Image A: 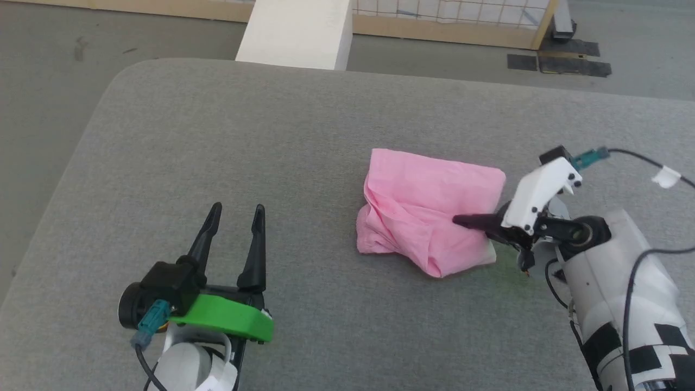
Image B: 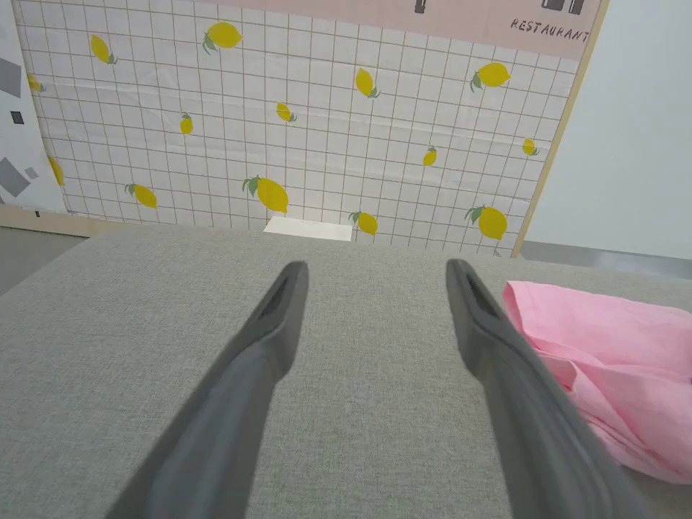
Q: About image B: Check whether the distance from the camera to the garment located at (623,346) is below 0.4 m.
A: yes
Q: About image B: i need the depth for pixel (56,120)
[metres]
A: 0.859 m
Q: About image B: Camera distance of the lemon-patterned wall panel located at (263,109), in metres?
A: 0.817 m
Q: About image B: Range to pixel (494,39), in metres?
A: 0.714 m
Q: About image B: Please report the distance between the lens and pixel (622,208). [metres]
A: 1.035 m
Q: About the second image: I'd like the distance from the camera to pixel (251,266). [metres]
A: 0.375 m
